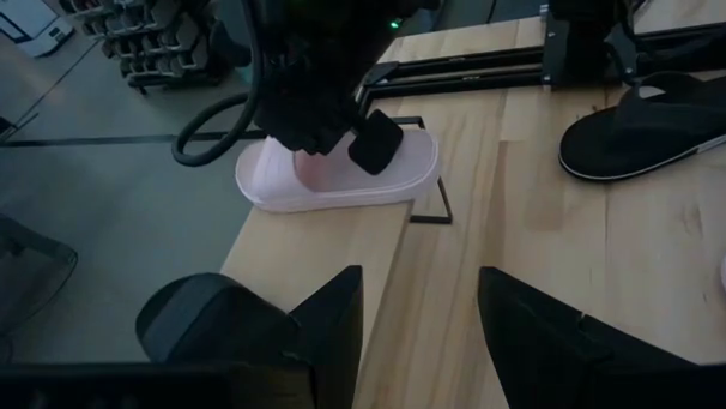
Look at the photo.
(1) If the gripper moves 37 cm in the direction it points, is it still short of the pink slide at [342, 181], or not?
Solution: no
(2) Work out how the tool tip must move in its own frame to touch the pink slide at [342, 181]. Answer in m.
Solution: left by 0.055; down by 0.041; forward by 0.281
